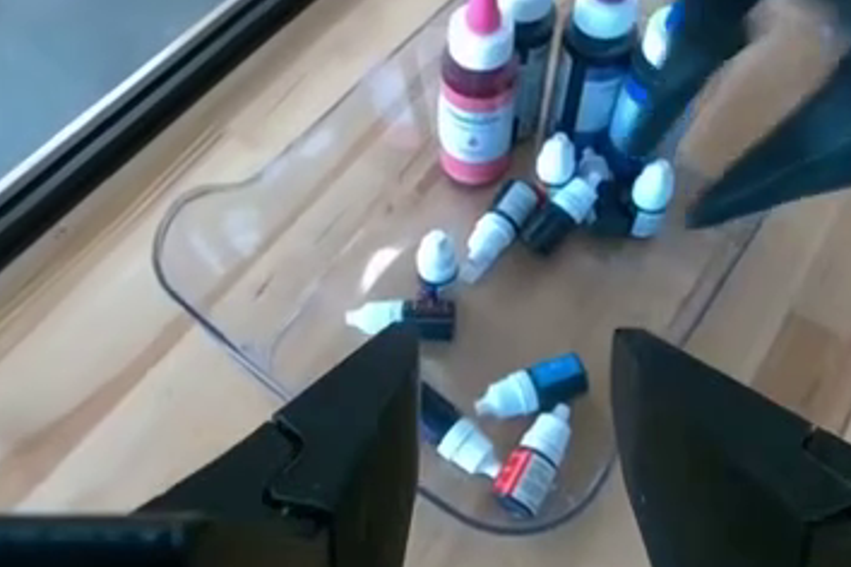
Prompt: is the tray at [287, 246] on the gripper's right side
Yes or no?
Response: no

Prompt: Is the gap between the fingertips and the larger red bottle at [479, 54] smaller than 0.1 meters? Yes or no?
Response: no

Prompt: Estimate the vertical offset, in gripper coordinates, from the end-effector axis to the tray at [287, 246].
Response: 0.082 meters down

